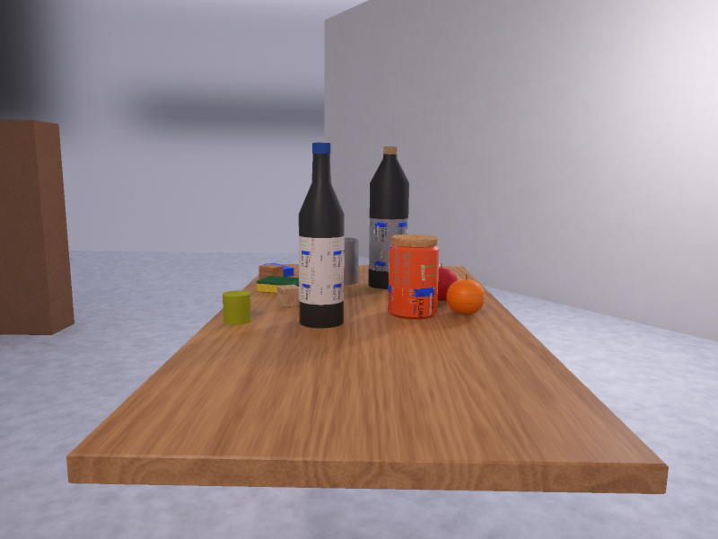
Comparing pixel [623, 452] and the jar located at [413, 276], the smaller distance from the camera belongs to pixel [623, 452].
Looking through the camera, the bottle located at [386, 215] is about one hundred twenty centimetres away.
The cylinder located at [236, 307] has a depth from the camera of ninety-three centimetres.
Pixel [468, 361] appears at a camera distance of seventy-six centimetres.
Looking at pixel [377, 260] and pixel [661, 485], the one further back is pixel [377, 260].
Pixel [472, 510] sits one hundred forty-four centimetres from the camera.
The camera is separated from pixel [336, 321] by ninety-three centimetres.
